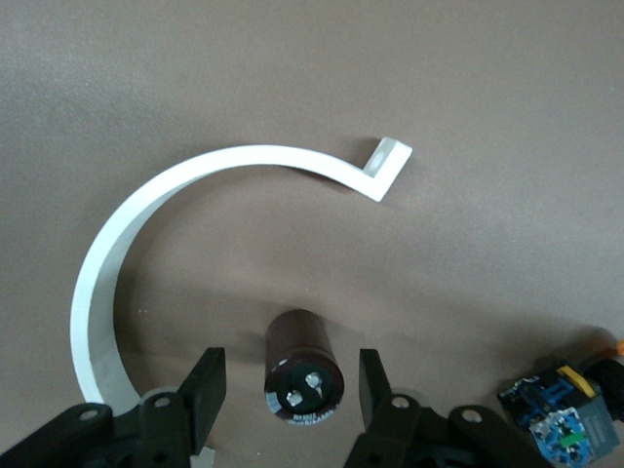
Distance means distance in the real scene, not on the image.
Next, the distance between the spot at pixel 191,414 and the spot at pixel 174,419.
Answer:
0.6 in.
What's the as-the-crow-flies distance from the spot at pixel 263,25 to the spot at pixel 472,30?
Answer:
3.6 in.
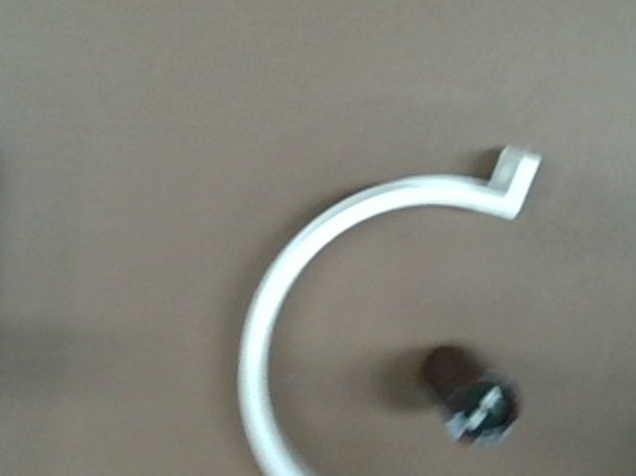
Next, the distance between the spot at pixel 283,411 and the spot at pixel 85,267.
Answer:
4.2 in.
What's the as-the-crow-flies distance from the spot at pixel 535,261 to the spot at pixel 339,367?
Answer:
3.8 in.
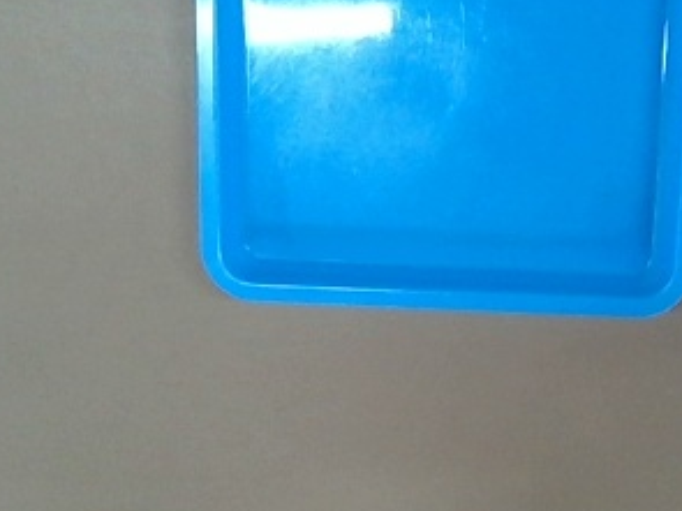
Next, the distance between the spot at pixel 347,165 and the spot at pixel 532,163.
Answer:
5.0 in.
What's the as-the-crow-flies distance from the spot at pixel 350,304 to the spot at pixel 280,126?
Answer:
5.2 in.
